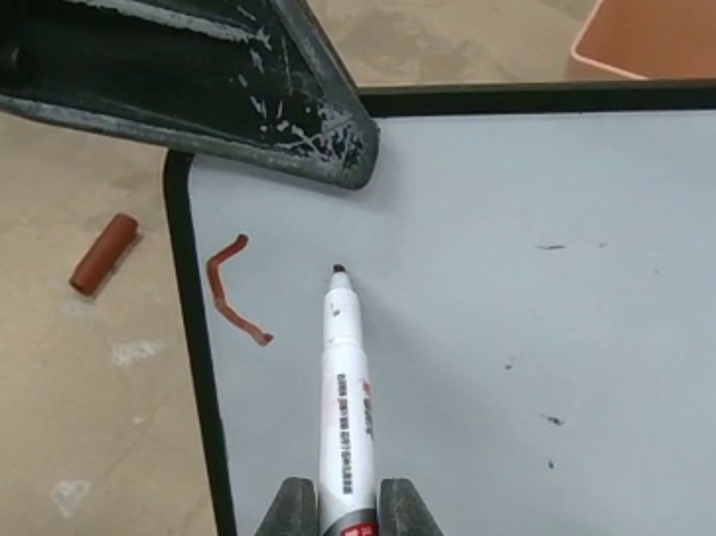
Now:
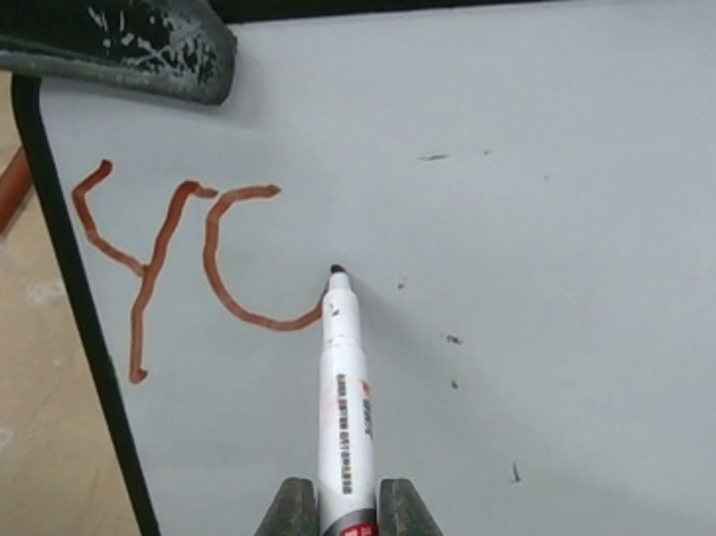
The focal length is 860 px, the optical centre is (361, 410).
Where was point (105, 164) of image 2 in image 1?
[241, 238]
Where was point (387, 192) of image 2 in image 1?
[503, 276]
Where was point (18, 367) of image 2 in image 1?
[99, 423]
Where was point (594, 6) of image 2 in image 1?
[713, 118]
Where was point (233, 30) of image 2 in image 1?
[378, 123]
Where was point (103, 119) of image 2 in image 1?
[246, 196]
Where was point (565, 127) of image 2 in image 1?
[676, 225]
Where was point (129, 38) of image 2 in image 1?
[284, 125]
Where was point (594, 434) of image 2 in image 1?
[680, 520]
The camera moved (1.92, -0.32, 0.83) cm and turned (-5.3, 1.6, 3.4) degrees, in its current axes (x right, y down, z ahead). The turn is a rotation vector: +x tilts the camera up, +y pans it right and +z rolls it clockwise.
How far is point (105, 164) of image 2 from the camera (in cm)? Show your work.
In image 1: (241, 238)
Lens distortion: small
Without the rotation = (241, 238) rotated by (5.3, -1.6, -3.4) degrees = (201, 161)
Parallax in x = 201 - 105 = 96 px
Pixels from centre = 201 - 361 = -160 px
Depth = (focal length * move right - pixels from centre * move ahead) / parallax = (860 * 1.92 - (-160) * 0.83) / 96 = (1651.2 - (-132.8)) / 96 = 1784 / 96 = 18.6 cm
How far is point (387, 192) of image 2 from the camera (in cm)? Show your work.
In image 1: (503, 276)
Lens distortion: small
Without the rotation = (503, 276) rotated by (5.3, -1.6, -3.4) degrees = (470, 186)
Parallax in x = 470 - 387 = 83 px
Pixels from centre = 470 - 361 = 109 px
Depth = (focal length * move right - pixels from centre * move ahead) / parallax = (860 * 1.92 - 109 * 0.83) / 83 = (1651.2 - 90.47) / 83 = 1560.73 / 83 = 18.8 cm
